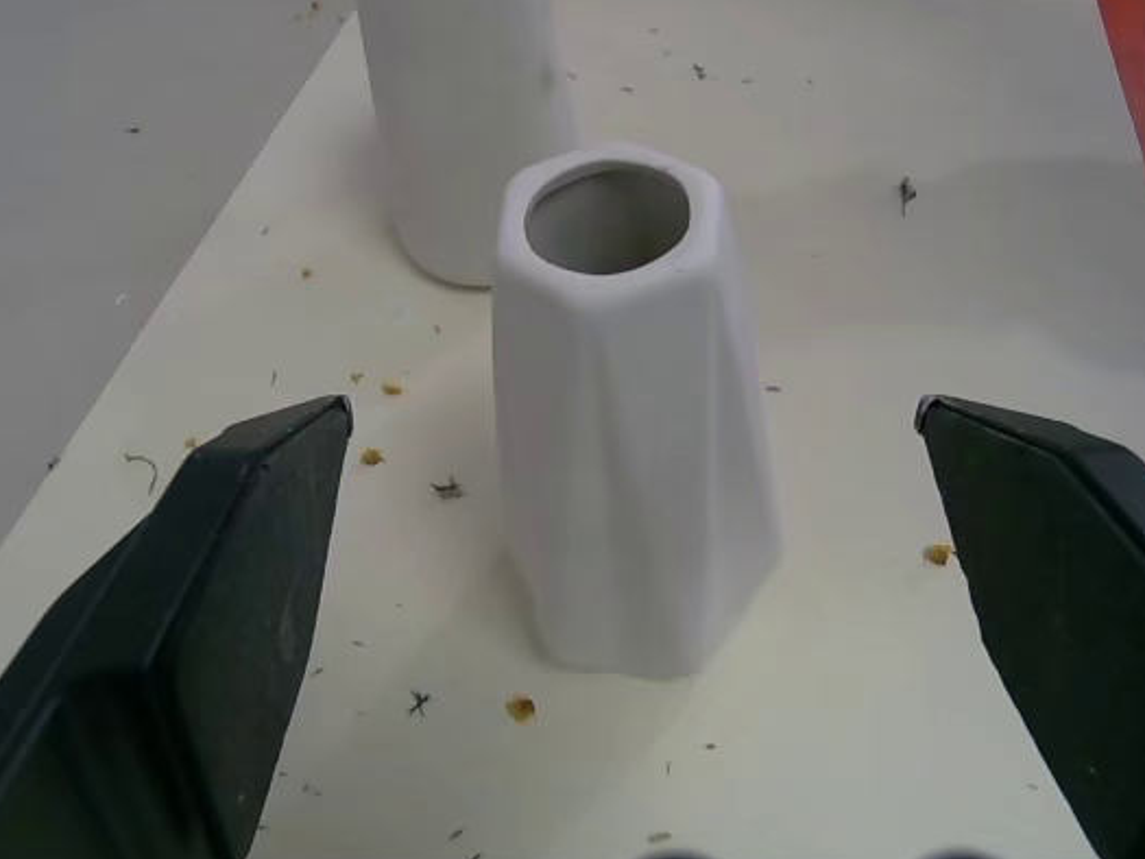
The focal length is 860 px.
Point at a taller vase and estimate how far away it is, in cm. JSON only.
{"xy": [469, 92], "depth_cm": 28.1}
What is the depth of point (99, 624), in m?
0.061
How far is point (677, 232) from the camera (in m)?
0.163
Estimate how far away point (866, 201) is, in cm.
34.9
